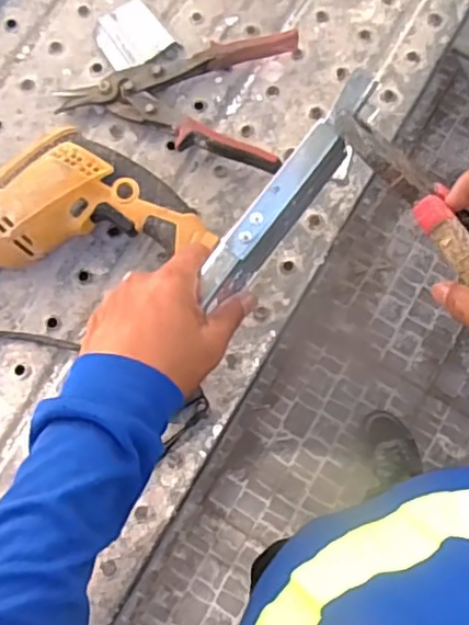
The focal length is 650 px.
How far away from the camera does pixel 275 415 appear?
148.1 centimetres

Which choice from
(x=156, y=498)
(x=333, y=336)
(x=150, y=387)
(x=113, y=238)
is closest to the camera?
(x=150, y=387)

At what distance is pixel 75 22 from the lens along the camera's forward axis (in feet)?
2.276

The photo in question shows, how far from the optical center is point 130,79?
64.5 centimetres

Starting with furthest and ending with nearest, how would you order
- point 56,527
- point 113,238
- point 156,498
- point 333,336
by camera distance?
point 333,336 > point 113,238 > point 156,498 > point 56,527

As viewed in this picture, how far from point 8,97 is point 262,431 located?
977mm

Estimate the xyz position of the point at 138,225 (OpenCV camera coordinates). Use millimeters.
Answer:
(-81, -74, 572)

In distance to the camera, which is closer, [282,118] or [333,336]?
[282,118]

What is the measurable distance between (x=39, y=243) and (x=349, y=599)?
0.409 meters

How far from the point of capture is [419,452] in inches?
56.15

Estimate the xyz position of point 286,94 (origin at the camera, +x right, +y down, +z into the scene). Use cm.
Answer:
(5.3, -21.4, 65.2)

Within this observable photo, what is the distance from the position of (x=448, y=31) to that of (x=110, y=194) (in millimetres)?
380

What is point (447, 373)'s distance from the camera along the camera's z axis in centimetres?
144.1

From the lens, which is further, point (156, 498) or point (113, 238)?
point (113, 238)

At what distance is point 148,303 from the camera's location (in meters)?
0.403

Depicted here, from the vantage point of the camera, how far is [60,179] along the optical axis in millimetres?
568

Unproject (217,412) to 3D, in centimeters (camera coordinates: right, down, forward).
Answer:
(-1.4, 8.8, 57.2)

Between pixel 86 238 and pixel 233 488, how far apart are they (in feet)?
3.127

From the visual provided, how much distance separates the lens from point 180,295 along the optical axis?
405 millimetres

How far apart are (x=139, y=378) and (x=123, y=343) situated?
0.026 meters

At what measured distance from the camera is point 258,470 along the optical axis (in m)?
1.456

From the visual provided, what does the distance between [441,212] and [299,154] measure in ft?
0.317

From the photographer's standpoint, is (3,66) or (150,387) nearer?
(150,387)
